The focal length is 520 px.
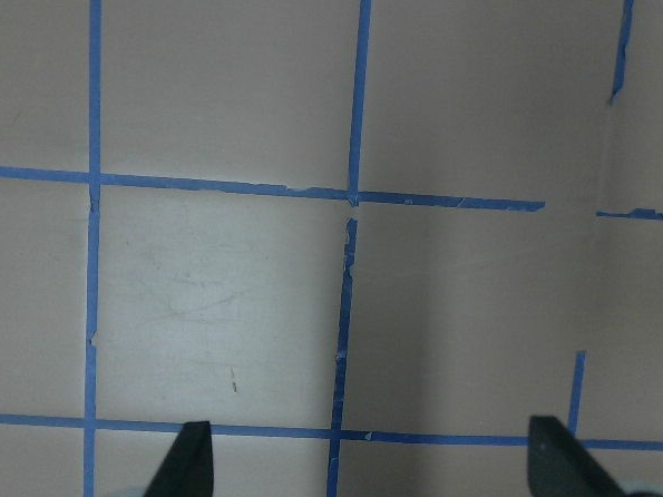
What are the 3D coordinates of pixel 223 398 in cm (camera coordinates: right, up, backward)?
(-10.7, -14.8, -51.1)

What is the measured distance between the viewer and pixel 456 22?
1.560ft

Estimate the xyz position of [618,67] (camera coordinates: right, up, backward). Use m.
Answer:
(0.272, 0.172, -0.490)

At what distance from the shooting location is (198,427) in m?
0.140

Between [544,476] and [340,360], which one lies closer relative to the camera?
[544,476]

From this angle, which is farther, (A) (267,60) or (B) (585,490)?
(A) (267,60)

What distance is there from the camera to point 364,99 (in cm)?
48.0

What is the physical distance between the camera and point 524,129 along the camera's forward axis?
0.492 meters

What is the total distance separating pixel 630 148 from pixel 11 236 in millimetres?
594

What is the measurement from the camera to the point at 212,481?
0.483 feet

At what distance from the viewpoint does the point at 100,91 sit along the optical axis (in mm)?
466

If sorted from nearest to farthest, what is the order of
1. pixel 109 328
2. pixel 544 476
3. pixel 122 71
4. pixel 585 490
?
pixel 585 490, pixel 544 476, pixel 122 71, pixel 109 328

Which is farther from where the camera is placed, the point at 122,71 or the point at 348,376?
the point at 348,376

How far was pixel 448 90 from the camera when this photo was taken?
48.4 cm

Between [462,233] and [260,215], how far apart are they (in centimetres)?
19.6

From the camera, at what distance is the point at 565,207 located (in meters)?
0.505

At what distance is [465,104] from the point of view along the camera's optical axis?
48.6 centimetres

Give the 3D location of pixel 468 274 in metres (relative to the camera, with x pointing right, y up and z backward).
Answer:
(0.134, -0.026, -0.508)

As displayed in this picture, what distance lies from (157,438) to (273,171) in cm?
28.8

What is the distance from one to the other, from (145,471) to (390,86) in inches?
17.59

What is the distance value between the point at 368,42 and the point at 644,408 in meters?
0.463

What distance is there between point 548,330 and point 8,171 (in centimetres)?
54.0

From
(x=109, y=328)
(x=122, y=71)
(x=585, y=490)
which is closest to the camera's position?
(x=585, y=490)
